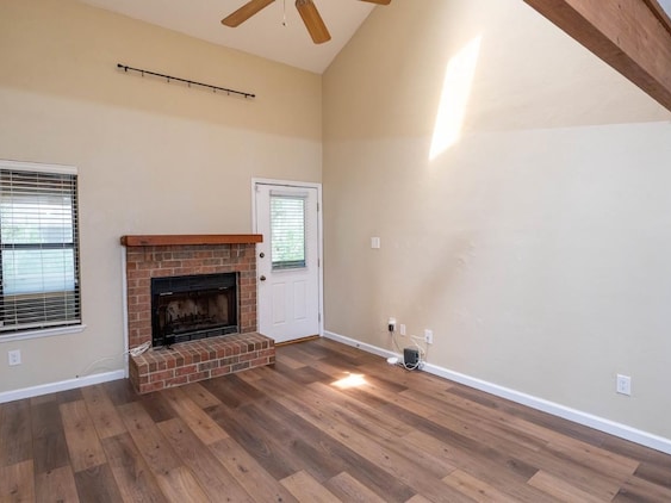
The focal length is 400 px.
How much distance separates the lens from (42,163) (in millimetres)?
3452

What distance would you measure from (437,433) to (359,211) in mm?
2664

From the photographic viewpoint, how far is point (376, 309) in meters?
4.54

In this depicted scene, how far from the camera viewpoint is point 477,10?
3.36 metres

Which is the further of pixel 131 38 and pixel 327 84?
pixel 327 84

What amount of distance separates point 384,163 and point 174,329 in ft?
9.38

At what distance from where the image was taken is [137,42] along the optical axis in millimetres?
3895

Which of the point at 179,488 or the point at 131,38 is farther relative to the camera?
the point at 131,38

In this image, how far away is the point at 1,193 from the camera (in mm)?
3304

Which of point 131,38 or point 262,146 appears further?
point 262,146

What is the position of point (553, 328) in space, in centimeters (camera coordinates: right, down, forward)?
(165, 58, 296)

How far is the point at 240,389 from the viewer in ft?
11.8

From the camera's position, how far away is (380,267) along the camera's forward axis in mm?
4460

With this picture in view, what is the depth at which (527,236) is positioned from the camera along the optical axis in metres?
3.08

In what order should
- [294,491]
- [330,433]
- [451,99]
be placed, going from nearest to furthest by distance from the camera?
[294,491]
[330,433]
[451,99]

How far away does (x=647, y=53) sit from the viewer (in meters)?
1.67

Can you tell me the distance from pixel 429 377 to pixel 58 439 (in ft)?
9.79

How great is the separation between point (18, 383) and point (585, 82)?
5025mm

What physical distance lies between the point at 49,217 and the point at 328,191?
2992 mm

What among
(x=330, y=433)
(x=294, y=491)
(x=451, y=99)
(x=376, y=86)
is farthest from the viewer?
(x=376, y=86)

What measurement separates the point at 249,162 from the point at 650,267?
3888 millimetres

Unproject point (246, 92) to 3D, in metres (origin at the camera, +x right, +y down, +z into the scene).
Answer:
(-1.03, -1.85, 4.62)

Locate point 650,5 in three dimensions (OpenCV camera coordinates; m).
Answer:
(1.34, -1.04, 1.66)
